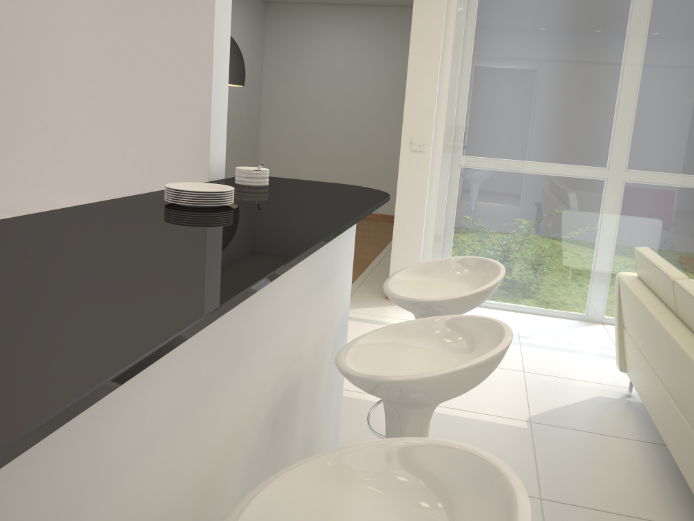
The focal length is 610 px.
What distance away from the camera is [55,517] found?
2.57 ft

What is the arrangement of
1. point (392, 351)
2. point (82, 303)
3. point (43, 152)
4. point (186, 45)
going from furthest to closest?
1. point (43, 152)
2. point (186, 45)
3. point (392, 351)
4. point (82, 303)

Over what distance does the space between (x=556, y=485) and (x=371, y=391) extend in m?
1.67

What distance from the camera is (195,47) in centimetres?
238

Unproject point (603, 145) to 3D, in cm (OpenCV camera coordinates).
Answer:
(204, -91, 481)

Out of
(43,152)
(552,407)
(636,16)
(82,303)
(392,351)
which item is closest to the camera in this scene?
(82,303)

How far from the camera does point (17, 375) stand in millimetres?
654

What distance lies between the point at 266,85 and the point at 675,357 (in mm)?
8073

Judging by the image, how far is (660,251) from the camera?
4876 mm

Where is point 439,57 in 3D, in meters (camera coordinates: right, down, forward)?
(0.74, -1.62, 4.80)

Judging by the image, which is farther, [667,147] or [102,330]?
[667,147]

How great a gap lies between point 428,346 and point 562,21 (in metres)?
3.91

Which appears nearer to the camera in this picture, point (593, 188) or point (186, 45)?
point (186, 45)

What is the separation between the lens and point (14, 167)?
2.69 m

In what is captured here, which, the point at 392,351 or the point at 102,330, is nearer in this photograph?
the point at 102,330

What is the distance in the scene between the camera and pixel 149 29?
7.91 feet

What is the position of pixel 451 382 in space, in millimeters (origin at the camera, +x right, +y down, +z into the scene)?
(235, 271, 1384)

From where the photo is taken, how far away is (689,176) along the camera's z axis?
4.71 meters

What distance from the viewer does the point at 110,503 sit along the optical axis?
0.90 m

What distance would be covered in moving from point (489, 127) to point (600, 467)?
2.92m

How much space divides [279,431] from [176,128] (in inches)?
53.7

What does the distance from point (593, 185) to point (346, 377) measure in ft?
13.2

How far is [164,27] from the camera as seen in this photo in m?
2.40
